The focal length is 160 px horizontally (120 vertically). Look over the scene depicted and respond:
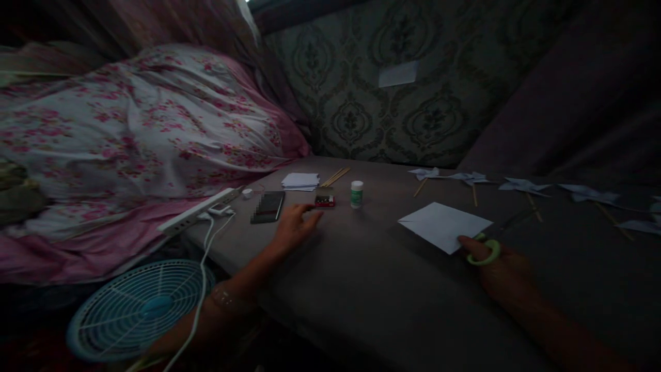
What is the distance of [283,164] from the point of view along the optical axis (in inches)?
30.65

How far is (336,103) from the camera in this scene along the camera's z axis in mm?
777

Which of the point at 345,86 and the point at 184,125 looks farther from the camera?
the point at 345,86

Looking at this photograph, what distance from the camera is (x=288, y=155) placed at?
2.663 ft

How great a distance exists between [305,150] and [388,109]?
1.479 ft

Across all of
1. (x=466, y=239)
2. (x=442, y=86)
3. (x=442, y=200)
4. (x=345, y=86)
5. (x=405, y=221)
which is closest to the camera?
(x=466, y=239)

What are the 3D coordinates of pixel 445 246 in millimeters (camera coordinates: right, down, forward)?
(195, 121, 268)

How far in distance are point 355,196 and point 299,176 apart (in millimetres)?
296

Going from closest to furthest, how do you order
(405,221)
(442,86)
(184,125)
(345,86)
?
(405,221)
(184,125)
(442,86)
(345,86)

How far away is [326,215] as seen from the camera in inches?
17.12

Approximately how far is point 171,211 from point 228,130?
40.5 centimetres

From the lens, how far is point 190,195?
54.5 cm

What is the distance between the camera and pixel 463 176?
0.560m

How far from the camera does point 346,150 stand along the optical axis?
929mm

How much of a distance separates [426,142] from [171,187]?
989mm

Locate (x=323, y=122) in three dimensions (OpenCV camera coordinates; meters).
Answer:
(-0.010, -0.477, 0.878)

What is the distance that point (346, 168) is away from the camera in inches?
27.41

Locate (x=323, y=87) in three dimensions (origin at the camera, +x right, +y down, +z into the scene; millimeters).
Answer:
(-8, -621, 754)

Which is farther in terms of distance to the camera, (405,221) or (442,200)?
(442,200)

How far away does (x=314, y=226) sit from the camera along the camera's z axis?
32.4cm

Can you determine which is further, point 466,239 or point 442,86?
point 442,86

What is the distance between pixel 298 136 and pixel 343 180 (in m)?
0.411

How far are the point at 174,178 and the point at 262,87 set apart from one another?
0.629m
